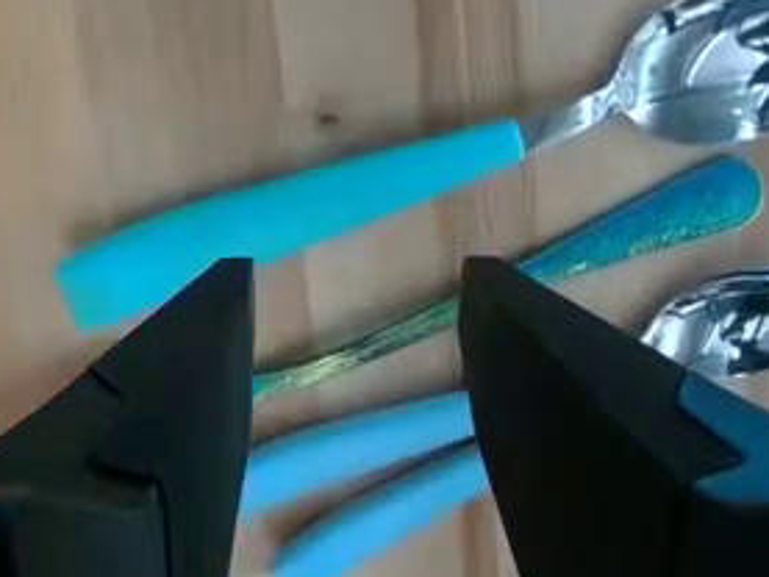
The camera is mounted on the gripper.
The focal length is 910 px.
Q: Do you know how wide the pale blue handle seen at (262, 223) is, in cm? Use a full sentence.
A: Measured across, the pale blue handle seen at (262, 223) comes to 1.7 cm.
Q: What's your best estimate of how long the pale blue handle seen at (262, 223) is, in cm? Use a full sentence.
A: Measured along its longest side, the pale blue handle seen at (262, 223) is about 10.9 cm.
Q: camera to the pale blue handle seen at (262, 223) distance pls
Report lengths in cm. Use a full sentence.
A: The pale blue handle seen at (262, 223) is at a depth of 20.9 cm.
